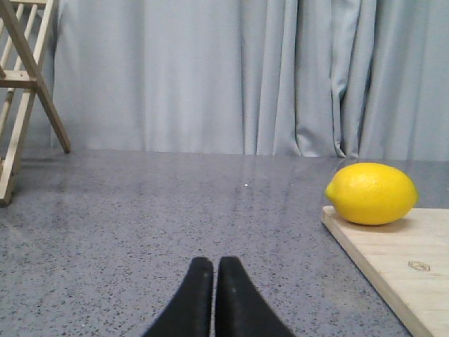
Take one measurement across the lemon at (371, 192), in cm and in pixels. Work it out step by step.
Actual size ≈ 6.4 cm
Edges: (371, 162), (371, 225)
Apparent size = 225 - 162 = 63 px
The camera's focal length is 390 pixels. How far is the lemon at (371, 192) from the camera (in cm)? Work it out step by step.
Depth = focal length * actual size / apparent size = 390 * 6.4 / 63 = 39.6 cm
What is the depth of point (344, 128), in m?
0.771
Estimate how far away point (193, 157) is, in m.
0.736
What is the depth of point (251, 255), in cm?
36.8
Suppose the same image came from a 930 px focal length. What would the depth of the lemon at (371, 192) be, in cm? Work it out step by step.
Depth = focal length * actual size / apparent size = 930 * 6.4 / 63 = 94.5 cm
